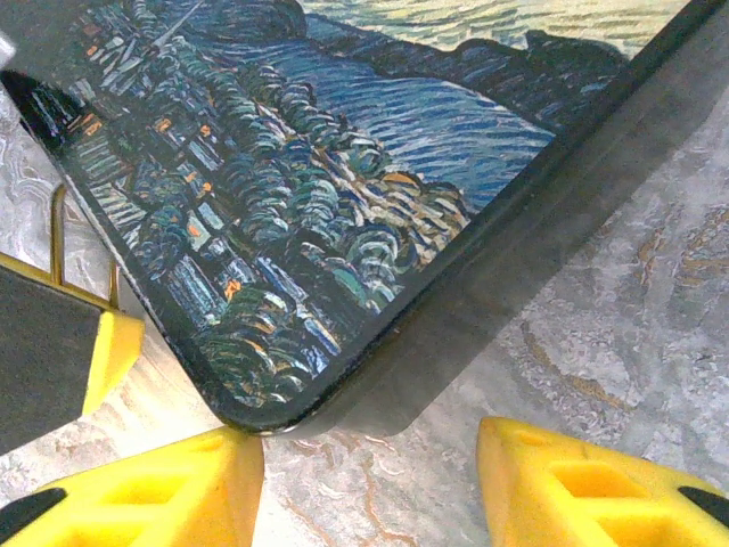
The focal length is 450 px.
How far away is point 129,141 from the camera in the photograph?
0.112 meters

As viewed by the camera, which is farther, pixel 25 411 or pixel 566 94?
pixel 25 411

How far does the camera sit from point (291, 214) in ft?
0.278

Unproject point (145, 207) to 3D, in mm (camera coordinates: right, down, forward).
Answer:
(-51, -15, 102)

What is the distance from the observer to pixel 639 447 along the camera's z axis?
0.417 ft

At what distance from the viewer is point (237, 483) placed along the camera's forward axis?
7.8cm

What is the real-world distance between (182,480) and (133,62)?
0.368ft

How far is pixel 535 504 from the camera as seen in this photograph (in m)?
0.064

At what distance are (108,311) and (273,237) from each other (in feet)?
0.301

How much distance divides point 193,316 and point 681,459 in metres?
0.135

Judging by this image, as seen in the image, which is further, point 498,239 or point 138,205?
point 138,205

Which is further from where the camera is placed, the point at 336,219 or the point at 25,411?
the point at 25,411

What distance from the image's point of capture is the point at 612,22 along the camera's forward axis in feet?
0.254

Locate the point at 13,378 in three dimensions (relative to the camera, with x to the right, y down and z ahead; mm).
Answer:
(-102, 30, 127)

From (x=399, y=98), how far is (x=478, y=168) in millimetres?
24

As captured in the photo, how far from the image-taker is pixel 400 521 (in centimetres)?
13.8

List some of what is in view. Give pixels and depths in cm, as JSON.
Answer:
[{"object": "painted box", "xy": [342, 194], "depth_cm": 8.3}, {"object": "table", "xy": [638, 319], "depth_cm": 13.9}]

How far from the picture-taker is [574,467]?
2.80 inches
